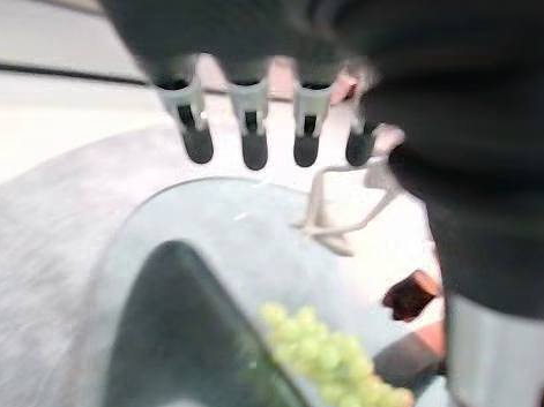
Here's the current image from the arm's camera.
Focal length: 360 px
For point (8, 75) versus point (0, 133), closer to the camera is point (0, 133).
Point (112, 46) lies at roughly 140.1 centimetres from the camera.
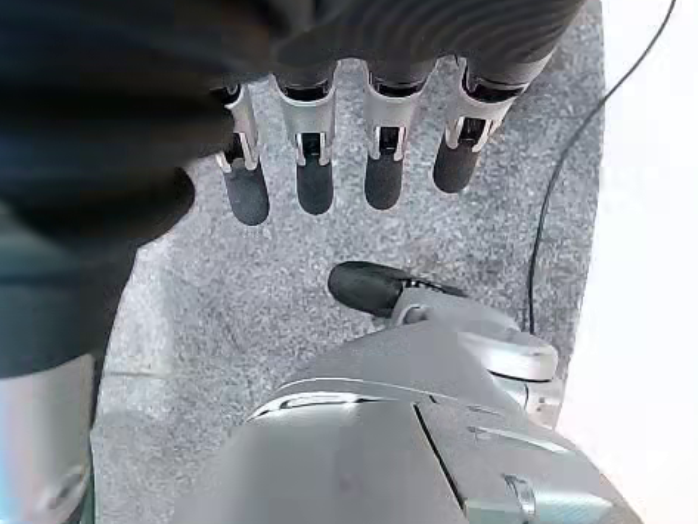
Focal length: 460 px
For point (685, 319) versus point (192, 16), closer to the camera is point (192, 16).
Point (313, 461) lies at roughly 11.6 centimetres from the camera.
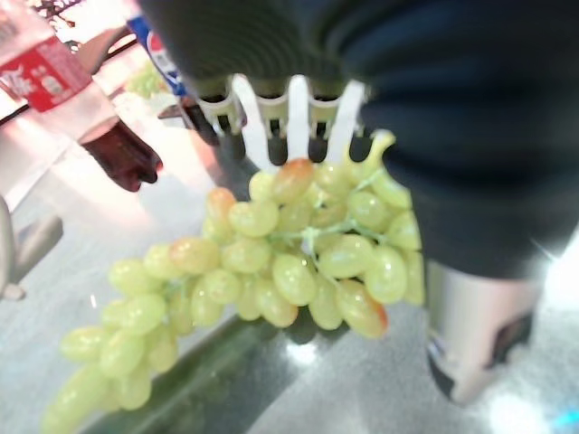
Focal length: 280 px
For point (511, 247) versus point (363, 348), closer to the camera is point (511, 247).
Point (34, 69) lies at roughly 23.7 centimetres from the camera.
